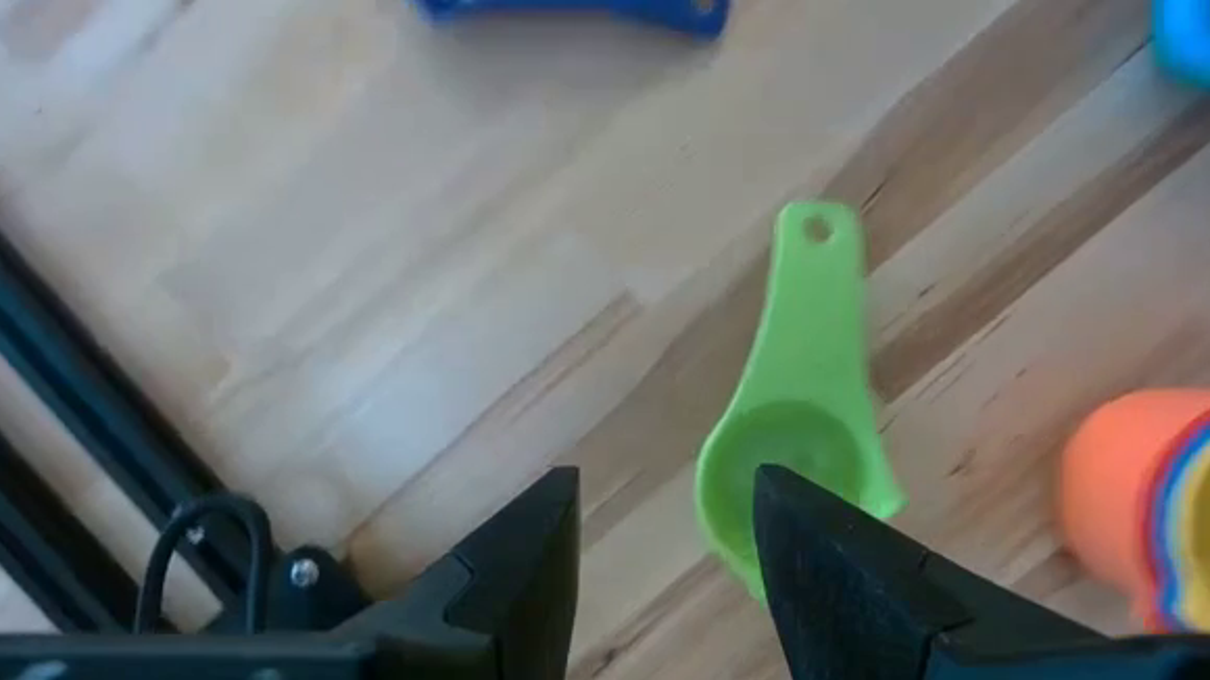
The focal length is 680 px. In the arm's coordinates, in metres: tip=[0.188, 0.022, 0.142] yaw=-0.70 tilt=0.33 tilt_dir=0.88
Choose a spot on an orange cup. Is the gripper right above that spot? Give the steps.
Orange cup: at (1125, 439)
Where the gripper would land: (642, 422)
Error right in the picture: about 0.165 m
Error up in the picture: about -0.003 m
Picture right, in the arm's axes = (cos(yaw), sin(yaw)) = (cos(-0.70), sin(-0.70)) = (0.765, -0.644)
Picture up, in the arm's axes = (-sin(yaw), cos(yaw)) = (0.644, 0.765)
Move = error right * picture right + error up * picture up = 0.165 * (0.765, -0.644) + (-0.003) * (0.644, 0.765) = (0.124, -0.109) m
New position = tip + move = (0.188, 0.022) + (0.124, -0.109) = (0.312, -0.087) m
Length of the move = sqrt(0.124^2 + (-0.109)^2) = 0.165 m
Lined up (within 0.02 m)? 0.165 >= 0.02, so no
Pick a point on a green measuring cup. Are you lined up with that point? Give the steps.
Green measuring cup: at (797, 424)
Where the gripper would land: (642, 422)
Error right in the picture: about 0.053 m
Error up in the picture: about 0.002 m
Picture right, in the arm's axes = (cos(yaw), sin(yaw)) = (cos(-0.70), sin(-0.70)) = (0.765, -0.644)
Picture up, in the arm's axes = (-sin(yaw), cos(yaw)) = (0.644, 0.765)
Move = error right * picture right + error up * picture up = 0.053 * (0.765, -0.644) + 0.002 * (0.644, 0.765) = (0.042, -0.033) m
New position = tip + move = (0.188, 0.022) + (0.042, -0.033) = (0.230, -0.011) m
Length of the move = sqrt(0.042^2 + (-0.033)^2) = 0.053 m
Lined up (within 0.02 m)? 0.053 >= 0.02, so no
